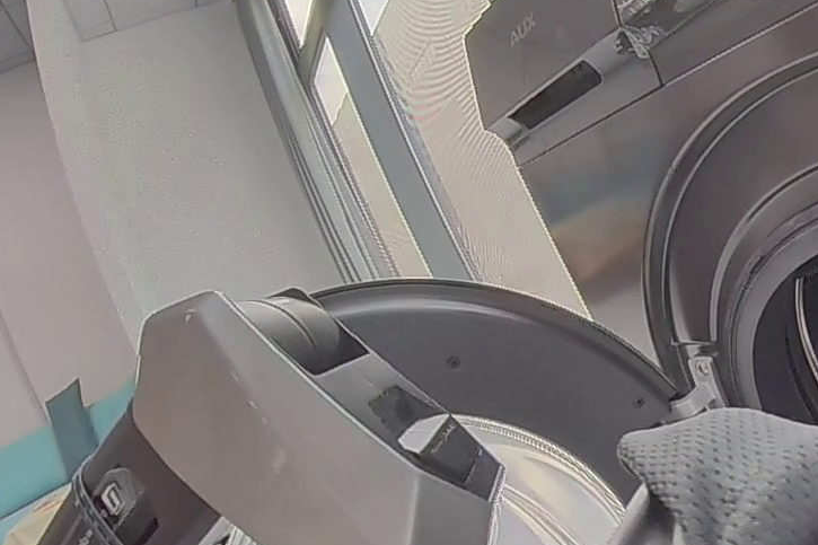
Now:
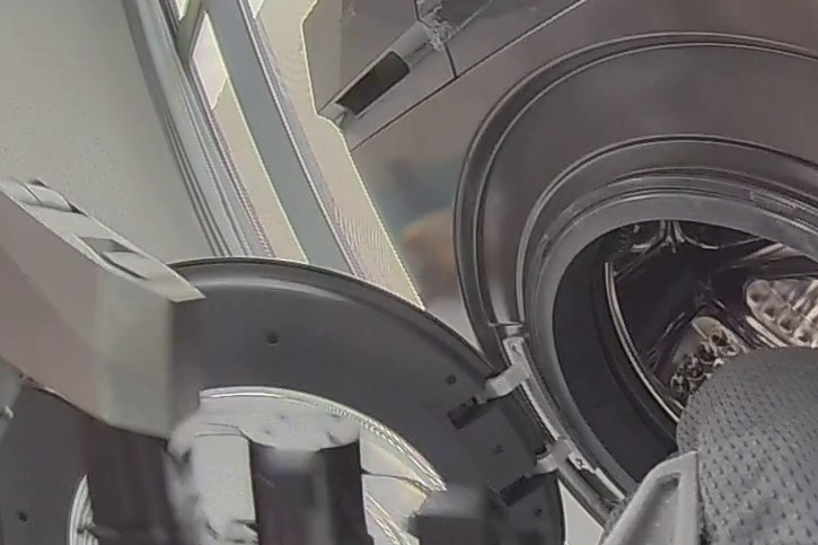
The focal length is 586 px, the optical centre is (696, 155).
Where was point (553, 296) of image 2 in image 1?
[759, 311]
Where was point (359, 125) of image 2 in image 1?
[534, 139]
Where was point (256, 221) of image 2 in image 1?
[380, 237]
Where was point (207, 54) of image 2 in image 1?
[328, 79]
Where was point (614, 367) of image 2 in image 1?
[802, 385]
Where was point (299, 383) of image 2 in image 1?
[484, 409]
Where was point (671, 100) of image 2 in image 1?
out of view
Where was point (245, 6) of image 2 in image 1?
[364, 30]
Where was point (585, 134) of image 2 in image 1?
[815, 141]
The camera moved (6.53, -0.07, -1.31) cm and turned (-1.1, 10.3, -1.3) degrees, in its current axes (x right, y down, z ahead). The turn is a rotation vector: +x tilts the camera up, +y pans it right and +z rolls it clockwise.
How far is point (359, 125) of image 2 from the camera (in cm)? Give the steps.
In image 1: (534, 139)
Lens distortion: too large to triangulate
Depth ≈ 43.0 cm
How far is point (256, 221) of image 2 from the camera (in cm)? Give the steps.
In image 1: (380, 237)
Lens distortion: too large to triangulate
Depth ≈ 297.8 cm
